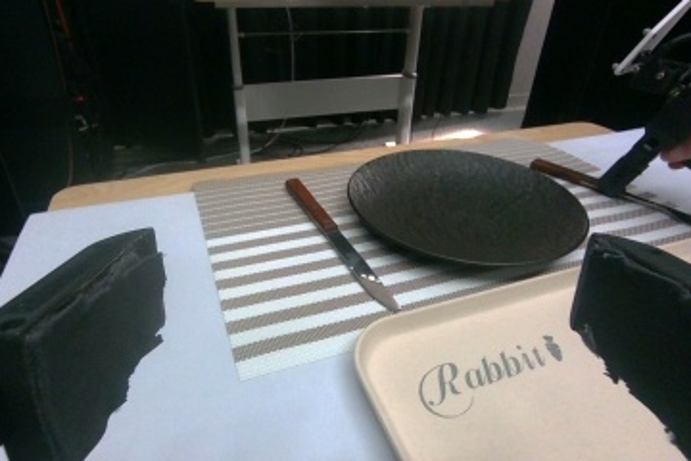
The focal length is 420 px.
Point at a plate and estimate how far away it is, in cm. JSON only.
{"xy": [459, 206], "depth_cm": 38.9}
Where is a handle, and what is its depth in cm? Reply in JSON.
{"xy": [296, 187], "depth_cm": 41.6}
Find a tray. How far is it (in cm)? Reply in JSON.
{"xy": [488, 385], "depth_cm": 23.3}
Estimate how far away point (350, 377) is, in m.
0.240
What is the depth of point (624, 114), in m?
1.343
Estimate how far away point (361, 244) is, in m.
0.349
